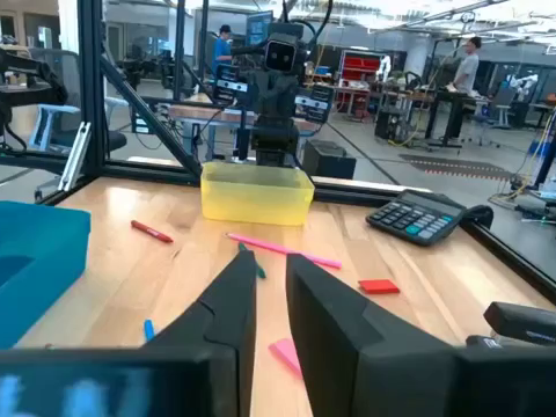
Prompt: Of the two ends of the x-interval covering the pink eraser @ (282, 348) and the red eraser @ (377, 285), which, left or right, is set by the pink eraser @ (282, 348)?
A) left
B) right
Response: A

Prompt: Reading the photo row by row from the bottom, which of the pink eraser @ (282, 348) or the red eraser @ (377, 285) would you reach first?
A) the red eraser
B) the pink eraser
Response: B

Prompt: Which way should I push the pink eraser @ (282, 348) to get it farther from the red eraser @ (377, 285): left or right, from the camera's view?
A) right
B) left
Response: B

